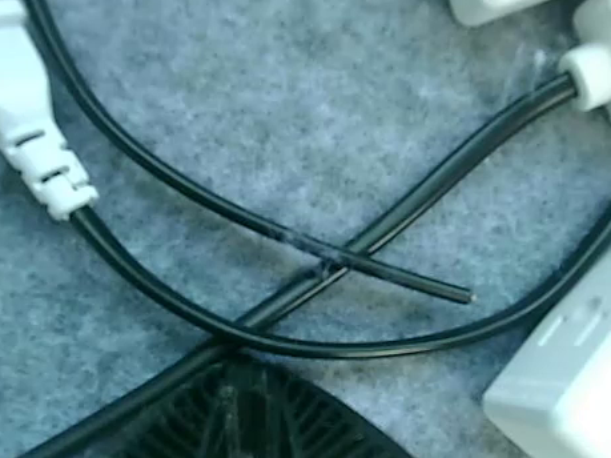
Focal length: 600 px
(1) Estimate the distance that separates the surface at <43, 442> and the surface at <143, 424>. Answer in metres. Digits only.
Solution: 0.029
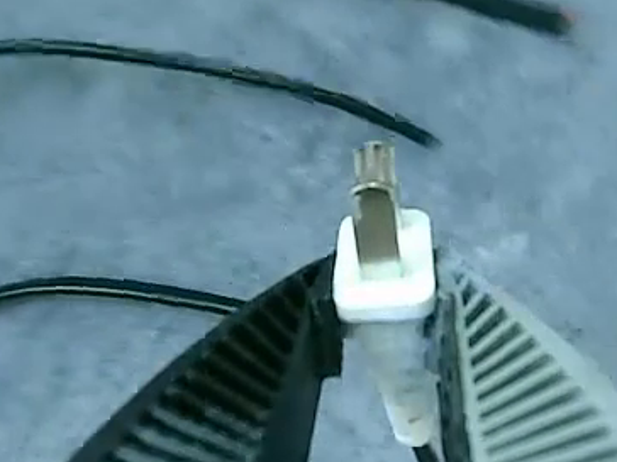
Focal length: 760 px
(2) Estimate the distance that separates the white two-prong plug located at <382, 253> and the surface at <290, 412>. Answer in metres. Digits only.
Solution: 0.027
